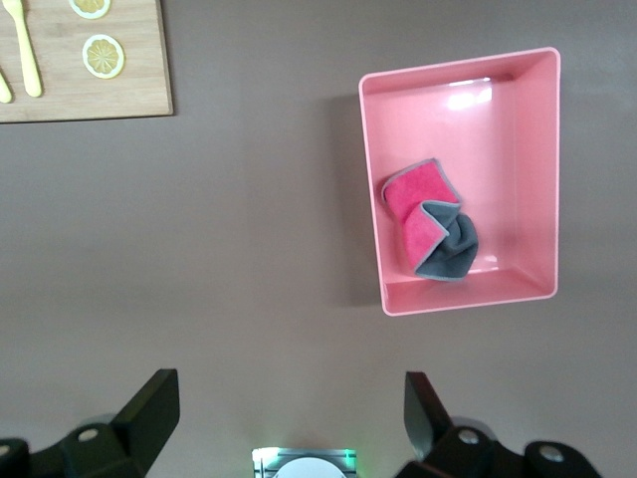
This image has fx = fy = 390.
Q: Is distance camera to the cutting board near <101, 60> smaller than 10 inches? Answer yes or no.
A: no
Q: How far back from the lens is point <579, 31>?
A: Approximately 21.2 inches.
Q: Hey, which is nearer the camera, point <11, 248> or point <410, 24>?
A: I'd say point <410, 24>.
